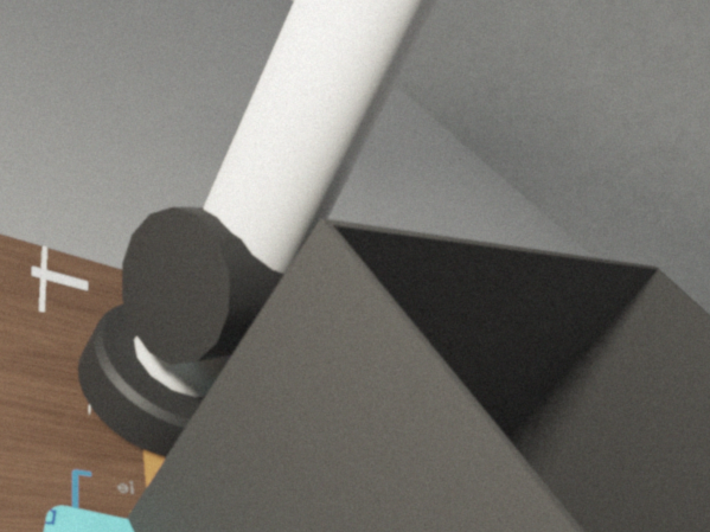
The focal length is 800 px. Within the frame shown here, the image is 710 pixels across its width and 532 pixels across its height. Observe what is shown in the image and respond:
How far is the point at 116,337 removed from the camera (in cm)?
52.3

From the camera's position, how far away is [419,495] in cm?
32.4

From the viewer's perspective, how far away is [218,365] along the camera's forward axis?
0.508 metres

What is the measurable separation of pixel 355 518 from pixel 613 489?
40.4 cm

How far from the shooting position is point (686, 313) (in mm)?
644

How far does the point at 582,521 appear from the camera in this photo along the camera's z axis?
2.276 ft

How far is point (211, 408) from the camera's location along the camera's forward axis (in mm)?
416

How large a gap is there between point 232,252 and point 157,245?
0.054 metres

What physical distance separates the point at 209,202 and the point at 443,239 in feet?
0.474

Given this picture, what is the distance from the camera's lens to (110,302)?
0.606m

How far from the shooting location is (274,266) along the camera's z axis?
0.477m

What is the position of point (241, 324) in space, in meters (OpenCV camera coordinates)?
(-0.065, 0.033, 0.465)

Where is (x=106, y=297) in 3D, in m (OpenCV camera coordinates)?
(-0.186, 0.024, 0.607)

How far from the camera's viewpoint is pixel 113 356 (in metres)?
0.507

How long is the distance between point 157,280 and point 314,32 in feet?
0.568

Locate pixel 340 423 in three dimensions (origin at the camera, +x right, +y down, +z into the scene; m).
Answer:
(-0.006, 0.069, 0.355)
